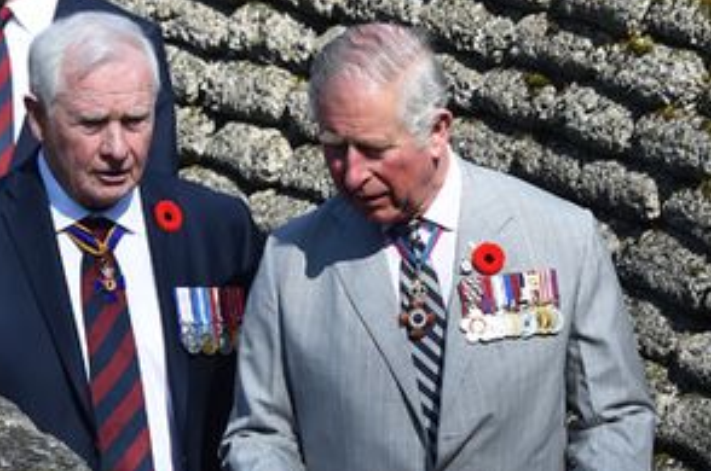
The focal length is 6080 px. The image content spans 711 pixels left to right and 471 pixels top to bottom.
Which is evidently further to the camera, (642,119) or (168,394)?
(642,119)

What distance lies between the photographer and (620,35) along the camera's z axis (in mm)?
16777

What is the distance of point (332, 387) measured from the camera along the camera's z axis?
1329cm

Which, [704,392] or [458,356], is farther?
[704,392]

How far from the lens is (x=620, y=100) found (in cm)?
1670

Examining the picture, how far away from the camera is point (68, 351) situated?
536 inches

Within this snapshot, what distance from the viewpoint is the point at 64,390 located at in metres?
13.7

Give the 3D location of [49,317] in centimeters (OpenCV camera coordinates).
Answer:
(-69, 18, 1360)

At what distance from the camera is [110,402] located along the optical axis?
13.6m

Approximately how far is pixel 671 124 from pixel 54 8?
1742 mm

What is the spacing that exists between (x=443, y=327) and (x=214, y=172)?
21.9ft

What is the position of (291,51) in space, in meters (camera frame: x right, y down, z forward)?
(-0.20, -0.58, 19.32)

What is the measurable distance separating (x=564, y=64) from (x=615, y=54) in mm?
364

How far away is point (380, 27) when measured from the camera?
1270cm

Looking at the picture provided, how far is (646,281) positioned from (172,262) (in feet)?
9.94

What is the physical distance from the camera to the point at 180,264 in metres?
13.7

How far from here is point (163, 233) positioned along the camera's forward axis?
538 inches

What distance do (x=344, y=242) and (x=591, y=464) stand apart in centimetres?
72

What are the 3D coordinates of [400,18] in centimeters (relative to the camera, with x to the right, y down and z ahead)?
(13, -66, 1836)

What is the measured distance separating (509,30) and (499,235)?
445 cm

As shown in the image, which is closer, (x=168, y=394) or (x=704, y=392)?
(x=168, y=394)
